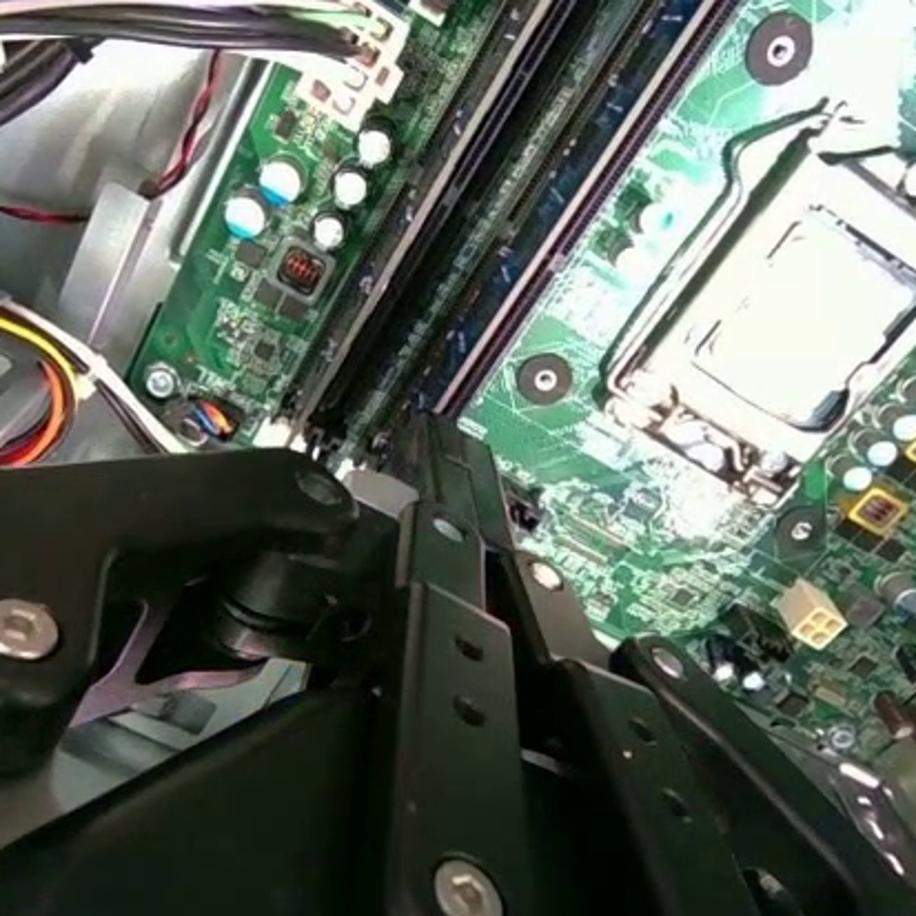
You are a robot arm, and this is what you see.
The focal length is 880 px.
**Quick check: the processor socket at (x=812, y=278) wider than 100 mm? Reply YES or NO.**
NO.

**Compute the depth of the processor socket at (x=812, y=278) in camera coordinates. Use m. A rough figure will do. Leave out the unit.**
0.18

